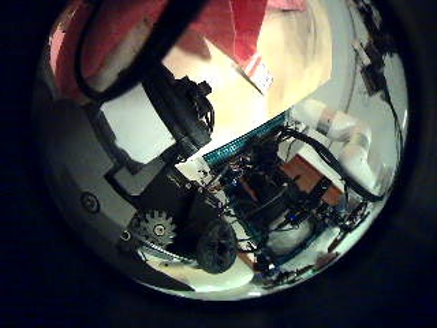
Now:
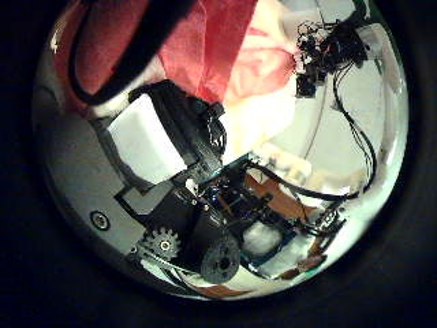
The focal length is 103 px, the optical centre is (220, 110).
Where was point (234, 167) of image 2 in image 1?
[264, 137]
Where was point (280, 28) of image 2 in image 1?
out of view
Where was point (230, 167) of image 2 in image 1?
[258, 137]
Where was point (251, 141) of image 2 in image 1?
[294, 90]
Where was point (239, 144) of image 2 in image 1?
[278, 89]
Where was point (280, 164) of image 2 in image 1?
[335, 129]
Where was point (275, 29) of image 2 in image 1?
out of view
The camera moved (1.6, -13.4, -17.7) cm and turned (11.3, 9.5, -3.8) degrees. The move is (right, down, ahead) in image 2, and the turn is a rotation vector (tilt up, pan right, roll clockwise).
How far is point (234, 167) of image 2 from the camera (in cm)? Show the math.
Same point in image 1: (264, 137)
Lens distortion: too large to triangulate
Depth ≈ 52.1 cm
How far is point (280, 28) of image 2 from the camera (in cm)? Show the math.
Same point in image 1: out of view, so can't triangulate
Depth ≈ 36.5 cm
